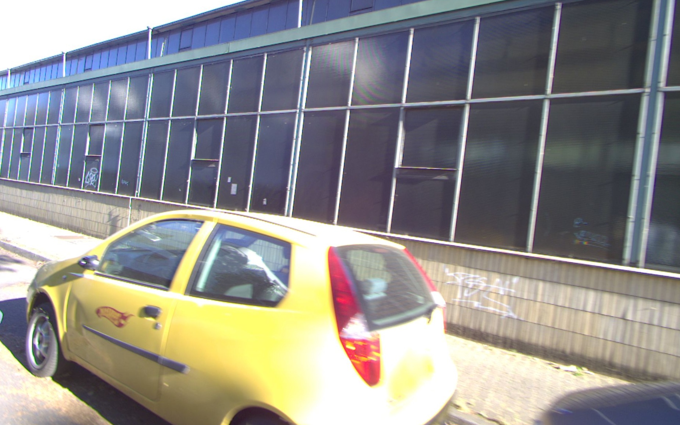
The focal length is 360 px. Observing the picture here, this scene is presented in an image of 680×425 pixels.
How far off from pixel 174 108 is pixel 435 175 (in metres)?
6.68

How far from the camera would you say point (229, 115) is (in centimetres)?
765

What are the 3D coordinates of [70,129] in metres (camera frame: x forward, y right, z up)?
(11.47, -8.43, 2.50)

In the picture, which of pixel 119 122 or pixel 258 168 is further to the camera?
pixel 119 122

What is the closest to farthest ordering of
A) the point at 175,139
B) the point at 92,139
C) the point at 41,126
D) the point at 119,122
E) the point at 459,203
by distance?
1. the point at 459,203
2. the point at 175,139
3. the point at 119,122
4. the point at 92,139
5. the point at 41,126

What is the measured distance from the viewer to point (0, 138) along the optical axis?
14681 mm

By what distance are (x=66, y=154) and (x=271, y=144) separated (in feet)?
28.5

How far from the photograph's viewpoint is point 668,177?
388 cm

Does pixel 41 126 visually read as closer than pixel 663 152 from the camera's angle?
No

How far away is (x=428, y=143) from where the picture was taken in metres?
5.38

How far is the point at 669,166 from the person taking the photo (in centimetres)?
391

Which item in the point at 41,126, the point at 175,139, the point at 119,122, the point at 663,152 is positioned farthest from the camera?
the point at 41,126

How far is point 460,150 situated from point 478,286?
1.81m

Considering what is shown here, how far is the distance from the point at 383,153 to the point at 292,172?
6.06 feet

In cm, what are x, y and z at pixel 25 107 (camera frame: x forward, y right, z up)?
(1354, -1158, 374)

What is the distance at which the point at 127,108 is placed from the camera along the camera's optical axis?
9.86 metres

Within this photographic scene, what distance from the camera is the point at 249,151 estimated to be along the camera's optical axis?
7.26 metres

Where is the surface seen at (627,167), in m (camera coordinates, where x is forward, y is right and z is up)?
(4.07, 3.24, 0.49)

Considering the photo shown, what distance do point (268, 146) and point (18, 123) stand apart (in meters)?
13.0

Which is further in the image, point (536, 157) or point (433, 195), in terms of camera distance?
point (433, 195)

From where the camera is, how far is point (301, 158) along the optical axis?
660 cm

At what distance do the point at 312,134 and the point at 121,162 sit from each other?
637 centimetres

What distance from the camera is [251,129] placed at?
7333 mm
